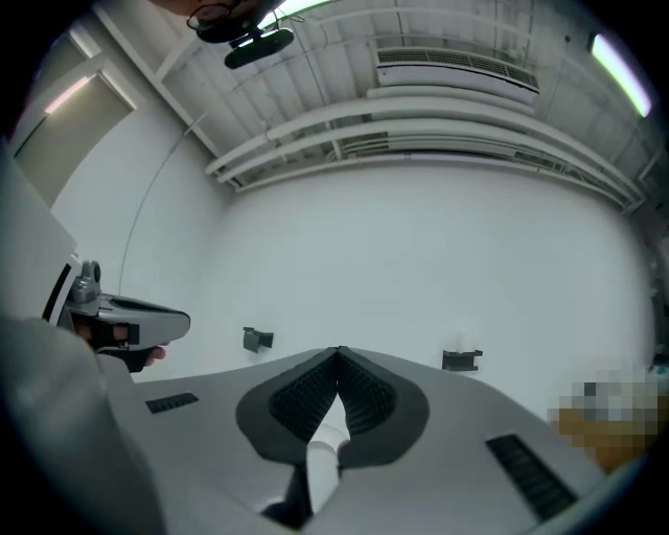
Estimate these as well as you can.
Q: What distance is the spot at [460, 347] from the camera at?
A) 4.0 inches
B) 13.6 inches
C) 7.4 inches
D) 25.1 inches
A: D
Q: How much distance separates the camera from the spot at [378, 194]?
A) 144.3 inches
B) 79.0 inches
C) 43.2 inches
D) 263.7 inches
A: C
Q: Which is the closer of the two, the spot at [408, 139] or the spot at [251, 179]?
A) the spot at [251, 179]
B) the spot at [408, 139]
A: B
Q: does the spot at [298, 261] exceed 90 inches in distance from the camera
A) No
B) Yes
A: A
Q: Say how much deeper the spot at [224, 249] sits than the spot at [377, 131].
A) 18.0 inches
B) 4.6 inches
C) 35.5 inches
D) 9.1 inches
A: A
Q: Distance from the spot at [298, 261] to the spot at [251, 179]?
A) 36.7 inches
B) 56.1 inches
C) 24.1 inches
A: B
